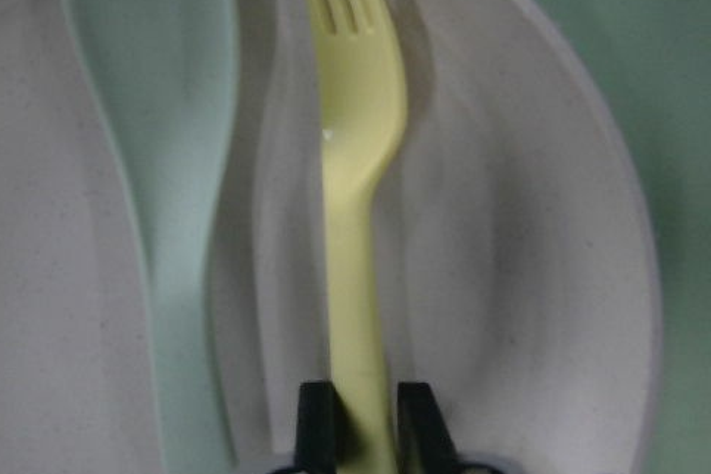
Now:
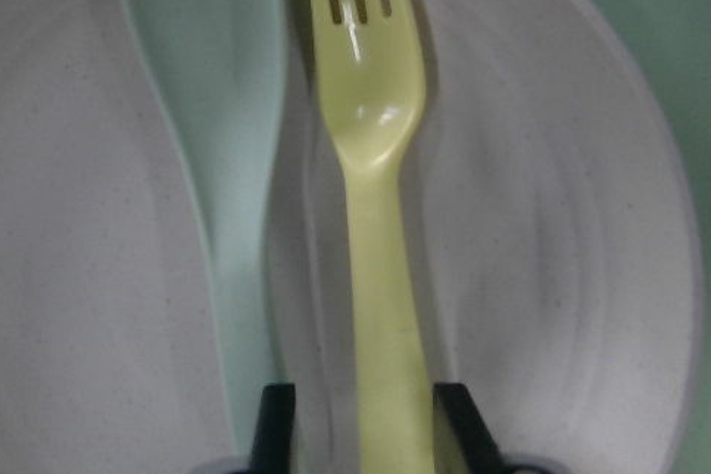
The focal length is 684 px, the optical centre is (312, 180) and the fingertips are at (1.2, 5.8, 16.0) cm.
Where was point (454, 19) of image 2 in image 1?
[417, 42]
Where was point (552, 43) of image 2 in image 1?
[518, 72]
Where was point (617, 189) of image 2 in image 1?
[578, 226]
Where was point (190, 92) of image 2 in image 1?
[135, 103]
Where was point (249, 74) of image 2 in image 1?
[199, 87]
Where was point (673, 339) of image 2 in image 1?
[629, 385]
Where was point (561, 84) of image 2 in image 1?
[525, 115]
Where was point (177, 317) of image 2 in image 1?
[112, 342]
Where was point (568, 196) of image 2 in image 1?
[528, 231]
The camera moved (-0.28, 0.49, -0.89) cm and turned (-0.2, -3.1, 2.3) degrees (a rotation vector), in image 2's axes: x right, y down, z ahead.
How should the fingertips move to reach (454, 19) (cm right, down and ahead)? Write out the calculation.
Match in image 1: (417, 42)
Lens distortion: small
Without the rotation = (417, 42) rotated by (0.2, 3.1, -2.3) degrees = (450, 33)
Disparity in y = 33 - 19 = 14 px
Pixels from centre = 33 - 180 = -147 px
Depth = (focal length * move down - pixels from centre * move ahead) / disparity = (684 * 0.49 - (-147) * (-0.89)) / 14 = (335.16 - 130.83) / 14 = 204.33 / 14 = 14.6 cm
Right of the camera = (x - centre x) * depth / focal length = (454 - 312) * 14.6 / 684 = 3.0 cm
Down from the camera = (y - centre y) * depth / focal length = (19 - 180) * 14.6 / 684 = -3.4 cm
Offset = (right, down, depth) - fingertips = (3.0, -3.4, 14.6) - (1.2, 5.8, 16.0) = (1.8, -9.2, -1.4) cm
Is that point where the fingertips would close? no
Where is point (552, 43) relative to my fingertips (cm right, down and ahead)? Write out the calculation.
Match in image 1: (518, 72)
Lens distortion: small
Without the rotation = (518, 72) rotated by (0.2, 3.1, -2.3) degrees = (555, 59)
Disparity in y = 59 - 43 = 16 px
Pixels from centre = 59 - 180 = -121 px
Depth = (focal length * move down - pixels from centre * move ahead) / disparity = (684 * 0.49 - (-121) * (-0.89)) / 16 = (335.16 - 107.69) / 16 = 227.47 / 16 = 14.2 cm
Right of the camera = (x - centre x) * depth / focal length = (552 - 312) * 14.2 / 684 = 5.0 cm
Down from the camera = (y - centre y) * depth / focal length = (43 - 180) * 14.2 / 684 = -2.8 cm
Offset = (right, down, depth) - fingertips = (5.0, -2.8, 14.2) - (1.2, 5.8, 16.0) = (3.8, -8.6, -1.8) cm
Is that point where the fingertips would close? no
